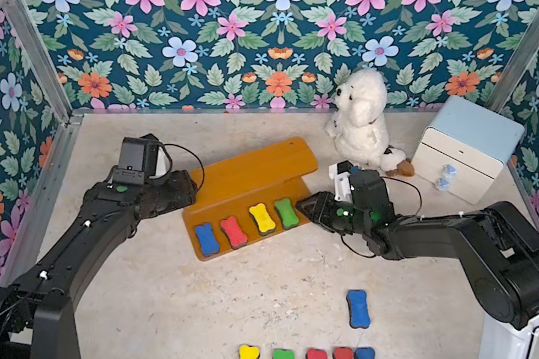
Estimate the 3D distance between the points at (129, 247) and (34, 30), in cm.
56.7
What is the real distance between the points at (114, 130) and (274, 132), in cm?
42.6
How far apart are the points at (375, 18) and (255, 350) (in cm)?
77.0
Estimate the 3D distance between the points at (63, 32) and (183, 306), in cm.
69.8
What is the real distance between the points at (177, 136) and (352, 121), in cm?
46.7
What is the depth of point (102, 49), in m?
1.117
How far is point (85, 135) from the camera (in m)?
1.198
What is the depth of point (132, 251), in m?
0.963
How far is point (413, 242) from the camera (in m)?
0.697
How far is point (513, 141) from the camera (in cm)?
95.9
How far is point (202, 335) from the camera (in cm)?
86.0
